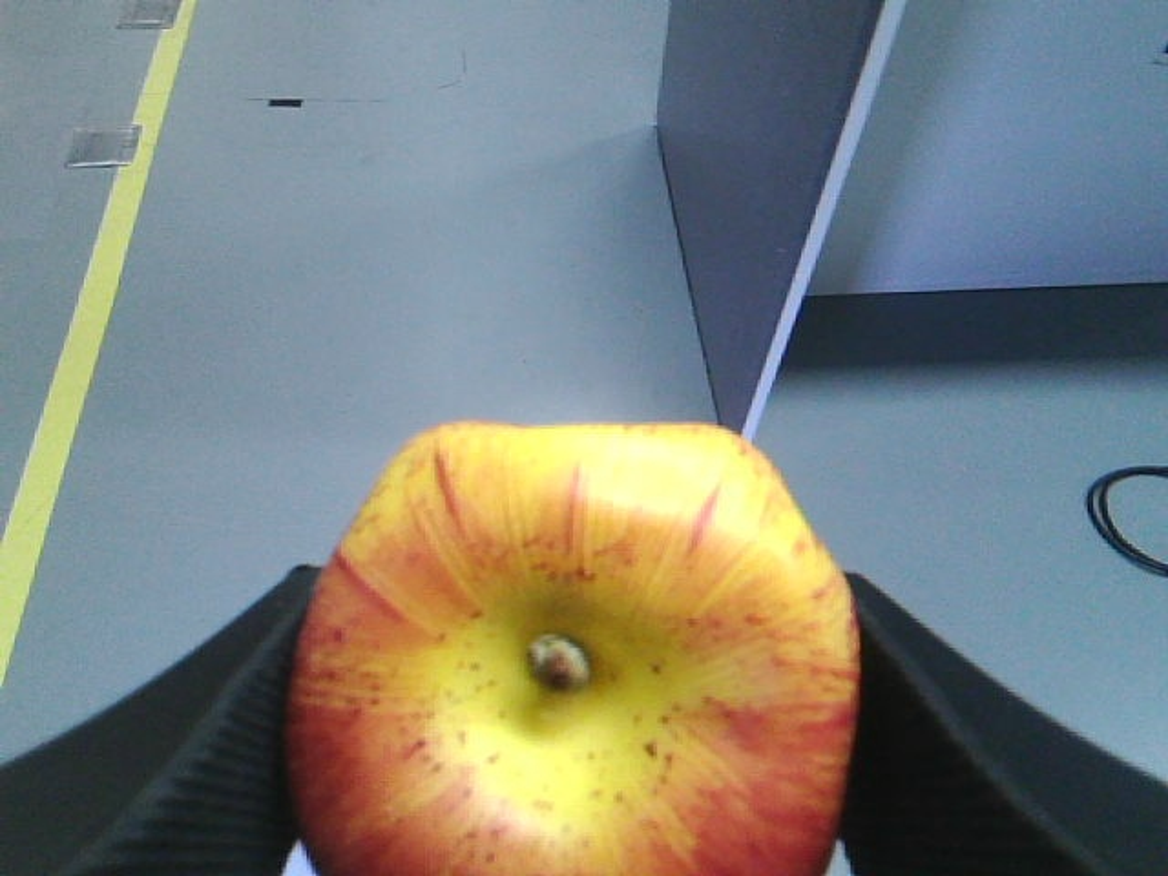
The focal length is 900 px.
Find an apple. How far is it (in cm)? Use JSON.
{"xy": [577, 648], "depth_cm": 9.8}
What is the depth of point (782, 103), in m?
1.01
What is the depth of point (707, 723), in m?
0.09
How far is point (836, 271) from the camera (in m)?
1.49
